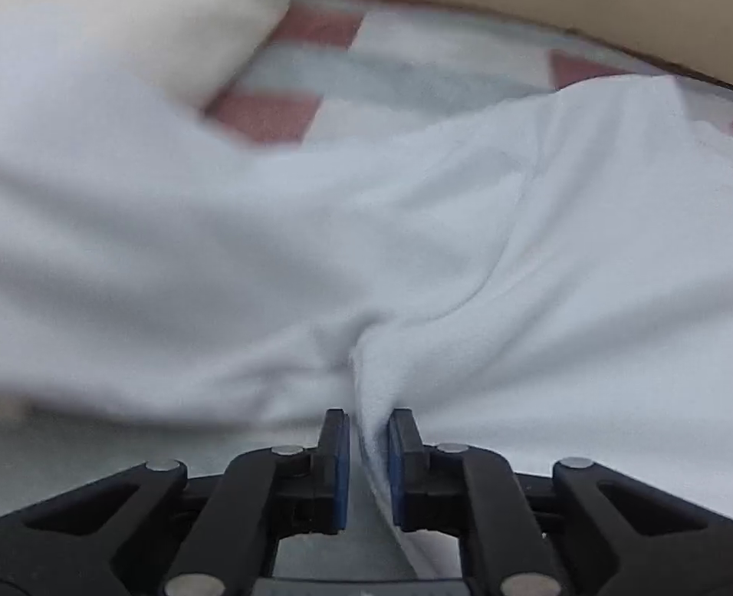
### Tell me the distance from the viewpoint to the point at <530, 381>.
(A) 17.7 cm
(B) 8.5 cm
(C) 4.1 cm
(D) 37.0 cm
(A) 17.7 cm

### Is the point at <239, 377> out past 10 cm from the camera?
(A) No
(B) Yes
(B) Yes

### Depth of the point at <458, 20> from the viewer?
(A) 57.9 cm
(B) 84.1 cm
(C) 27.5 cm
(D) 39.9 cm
(D) 39.9 cm

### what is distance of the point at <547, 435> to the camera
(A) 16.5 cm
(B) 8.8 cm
(A) 16.5 cm

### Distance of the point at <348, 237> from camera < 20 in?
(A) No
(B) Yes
(B) Yes

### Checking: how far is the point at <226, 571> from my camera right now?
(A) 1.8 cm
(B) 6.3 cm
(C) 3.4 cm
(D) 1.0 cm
(B) 6.3 cm

